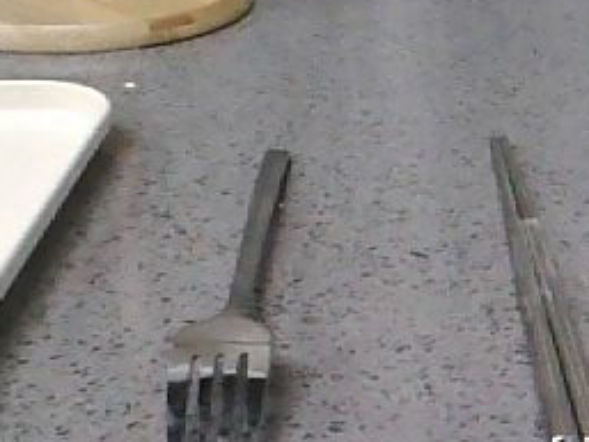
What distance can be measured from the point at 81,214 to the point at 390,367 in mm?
135

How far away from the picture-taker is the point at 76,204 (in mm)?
378

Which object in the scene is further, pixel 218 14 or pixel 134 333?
pixel 218 14

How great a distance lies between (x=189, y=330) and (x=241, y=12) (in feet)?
1.03

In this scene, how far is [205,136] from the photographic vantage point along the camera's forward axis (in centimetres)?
42.7

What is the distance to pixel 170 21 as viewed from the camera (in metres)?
0.53

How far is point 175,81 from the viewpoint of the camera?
1.593ft

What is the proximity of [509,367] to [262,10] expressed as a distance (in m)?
0.34

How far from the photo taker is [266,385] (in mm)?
261

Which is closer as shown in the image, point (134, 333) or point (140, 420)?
point (140, 420)

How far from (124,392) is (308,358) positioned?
45 millimetres

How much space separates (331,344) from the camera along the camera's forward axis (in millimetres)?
291

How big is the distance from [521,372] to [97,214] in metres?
0.16

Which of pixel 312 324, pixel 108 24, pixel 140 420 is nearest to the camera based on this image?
pixel 140 420

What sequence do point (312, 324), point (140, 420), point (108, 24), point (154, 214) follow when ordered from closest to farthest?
point (140, 420), point (312, 324), point (154, 214), point (108, 24)

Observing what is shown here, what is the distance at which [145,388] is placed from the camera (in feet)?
0.92

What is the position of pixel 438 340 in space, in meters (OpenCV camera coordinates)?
(0.037, 0.031, 0.289)

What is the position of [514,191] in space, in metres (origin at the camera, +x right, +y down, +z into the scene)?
(0.072, -0.010, 0.365)

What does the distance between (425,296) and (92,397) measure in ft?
0.30

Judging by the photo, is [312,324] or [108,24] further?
[108,24]

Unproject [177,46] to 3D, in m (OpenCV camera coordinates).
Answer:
(-0.052, -0.079, 0.528)

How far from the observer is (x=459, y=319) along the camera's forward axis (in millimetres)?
297

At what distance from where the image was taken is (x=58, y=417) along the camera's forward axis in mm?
270
